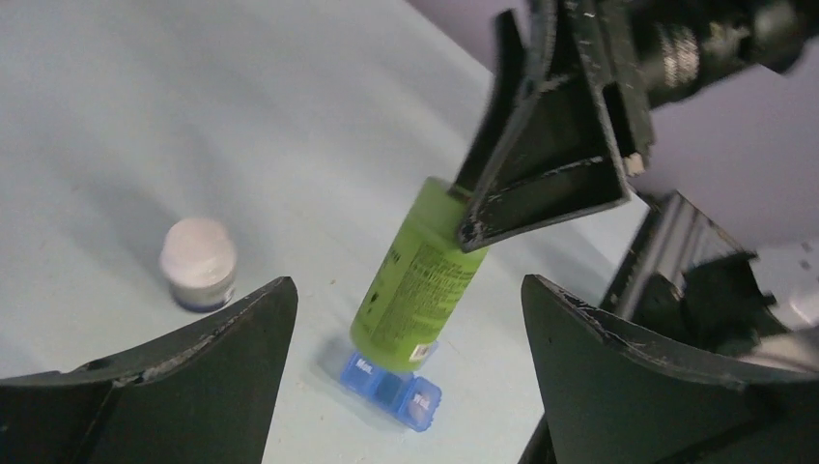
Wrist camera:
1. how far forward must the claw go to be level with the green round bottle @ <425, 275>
4.2 centimeters
